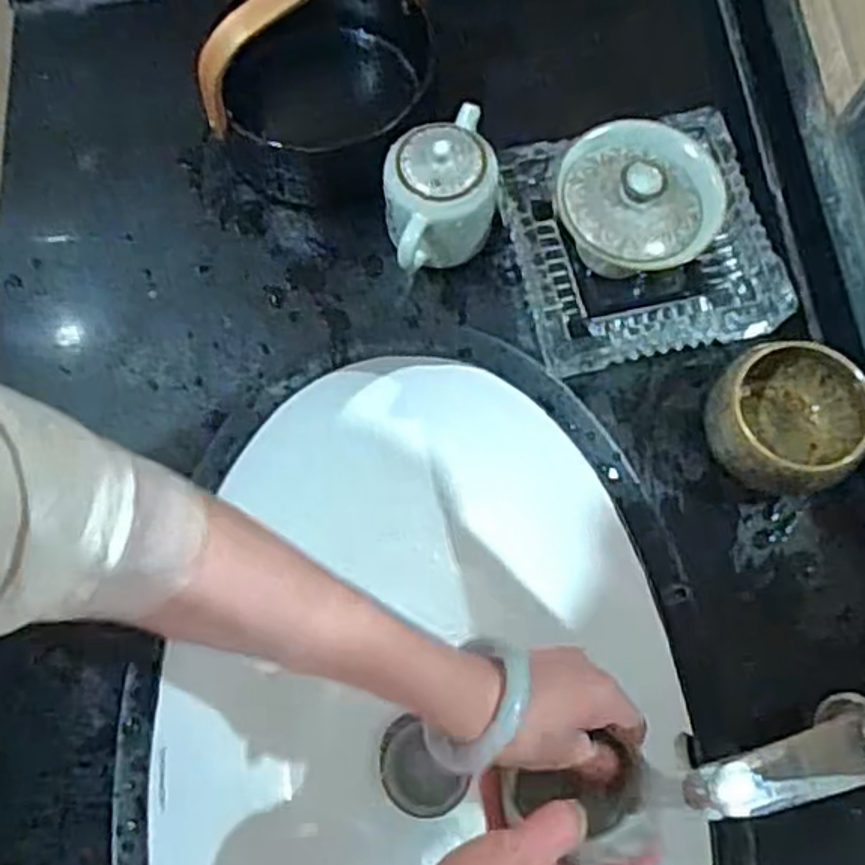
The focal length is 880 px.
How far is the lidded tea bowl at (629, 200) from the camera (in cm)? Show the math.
Edge pixels: (552, 199), (728, 200)
True span ~ 10.9 cm
Span in the image = sqrt((728 - 552)**2 + (200 - 199)**2) = 176 px
Distance from the camera = focal length * true span / span in the image = 880 * 10.9 / 176 = 54.5 cm
